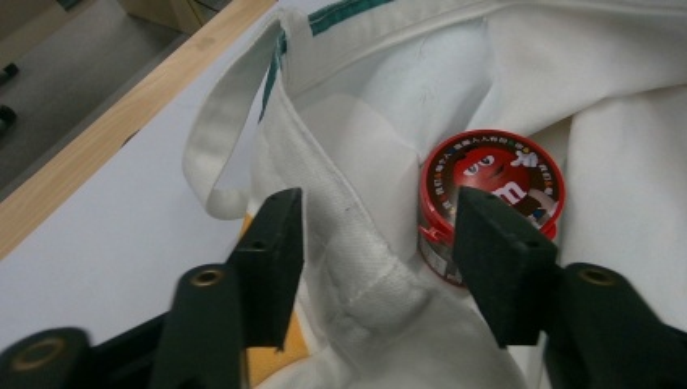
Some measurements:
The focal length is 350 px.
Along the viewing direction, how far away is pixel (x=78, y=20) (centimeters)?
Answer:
174 cm
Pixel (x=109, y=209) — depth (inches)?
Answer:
12 in
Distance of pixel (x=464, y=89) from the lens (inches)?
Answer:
9 in
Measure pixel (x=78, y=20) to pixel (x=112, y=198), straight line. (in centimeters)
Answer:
203 cm
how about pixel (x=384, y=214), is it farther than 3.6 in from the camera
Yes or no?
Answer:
yes
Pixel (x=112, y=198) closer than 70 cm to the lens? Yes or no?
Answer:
yes
